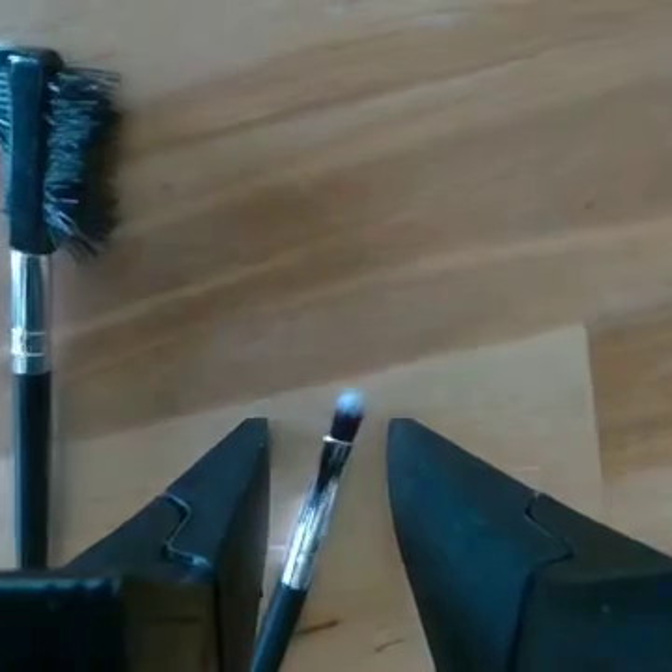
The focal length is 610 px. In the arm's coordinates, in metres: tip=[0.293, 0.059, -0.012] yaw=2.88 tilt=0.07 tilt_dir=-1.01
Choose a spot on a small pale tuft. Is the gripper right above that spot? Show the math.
Small pale tuft: at (350, 402)
Going straight down, the gripper lands at: (338, 441)
Error right in the image ≈ 0.002 m
Error up in the image ≈ 0.009 m
Image right, in the arm's axes = (cos(yaw), sin(yaw)) = (cos(2.88), sin(2.88)) = (-0.966, 0.259)
Image up, in the arm's axes = (-sin(yaw), cos(yaw)) = (-0.259, -0.966)
Move = error right × image right + error up × image up = 0.002 × (-0.966, 0.259) + 0.009 × (-0.259, -0.966) = (-0.004, -0.008) m
Goal = tip + move = (0.293, 0.059) + (-0.004, -0.008) = (0.289, 0.051) m
Length of the move = √((-0.004)² + (-0.008)²) = 0.009 m
Lined up (within 0.02 m)? 0.009 < 0.02, so yes
